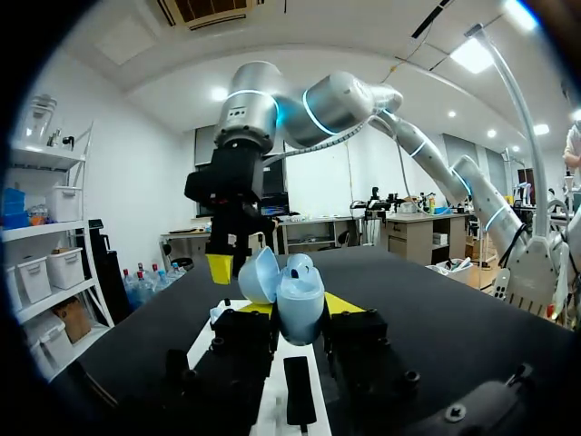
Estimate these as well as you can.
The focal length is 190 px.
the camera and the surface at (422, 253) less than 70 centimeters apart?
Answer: no
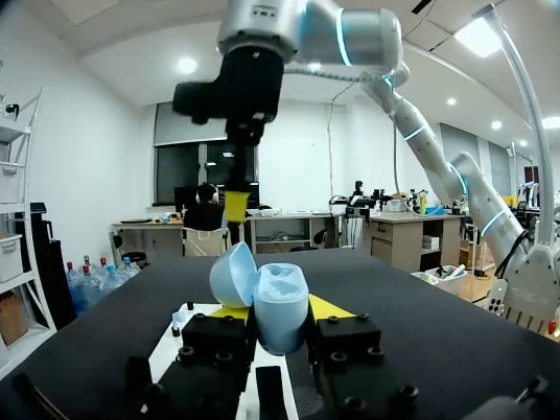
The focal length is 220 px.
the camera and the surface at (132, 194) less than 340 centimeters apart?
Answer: yes
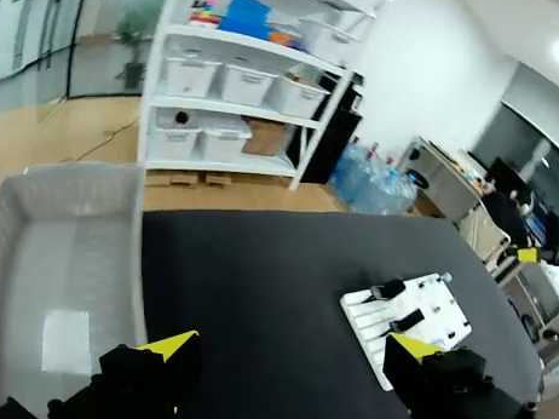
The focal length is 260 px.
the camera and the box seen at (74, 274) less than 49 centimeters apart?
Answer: yes
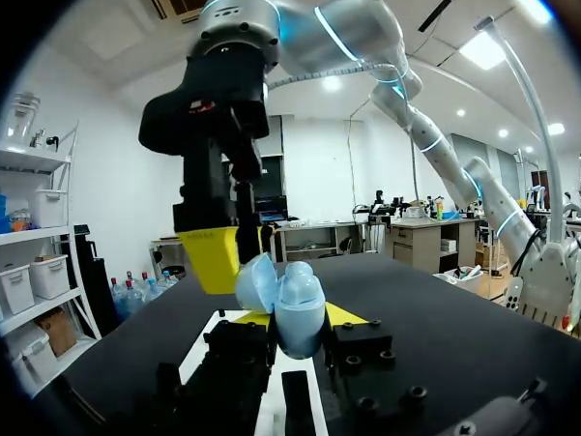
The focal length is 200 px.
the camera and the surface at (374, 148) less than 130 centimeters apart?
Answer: no
